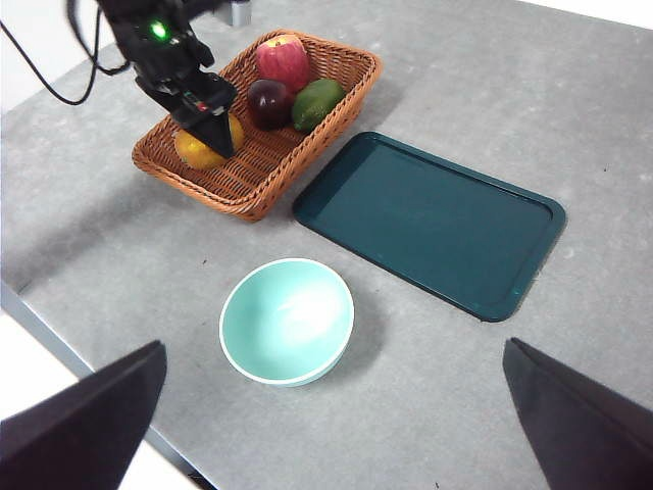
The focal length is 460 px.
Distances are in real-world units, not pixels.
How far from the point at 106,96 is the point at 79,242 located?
0.949ft

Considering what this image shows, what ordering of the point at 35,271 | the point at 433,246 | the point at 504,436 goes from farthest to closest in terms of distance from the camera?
1. the point at 35,271
2. the point at 433,246
3. the point at 504,436

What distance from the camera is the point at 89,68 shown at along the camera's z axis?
0.78 meters

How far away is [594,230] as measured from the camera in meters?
0.47

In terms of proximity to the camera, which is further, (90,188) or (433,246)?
(90,188)

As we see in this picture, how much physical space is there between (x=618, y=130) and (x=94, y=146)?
68.8 cm

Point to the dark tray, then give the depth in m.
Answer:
[429,219], 0.504 m

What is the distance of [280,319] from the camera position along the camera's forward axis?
46.2cm

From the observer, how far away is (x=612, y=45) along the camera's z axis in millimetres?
633

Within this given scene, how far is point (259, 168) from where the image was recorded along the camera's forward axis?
1.890ft

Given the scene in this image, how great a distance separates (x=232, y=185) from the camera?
568mm

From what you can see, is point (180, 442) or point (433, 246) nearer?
point (180, 442)

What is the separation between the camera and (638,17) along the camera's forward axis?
645 millimetres

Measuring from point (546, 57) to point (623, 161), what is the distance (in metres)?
0.21

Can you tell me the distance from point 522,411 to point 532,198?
430 millimetres

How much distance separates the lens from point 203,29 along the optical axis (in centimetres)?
80.3

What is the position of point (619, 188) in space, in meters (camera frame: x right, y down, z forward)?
(0.308, -0.060, 0.499)

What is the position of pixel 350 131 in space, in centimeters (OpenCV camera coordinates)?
(2.1, -14.8, 60.7)
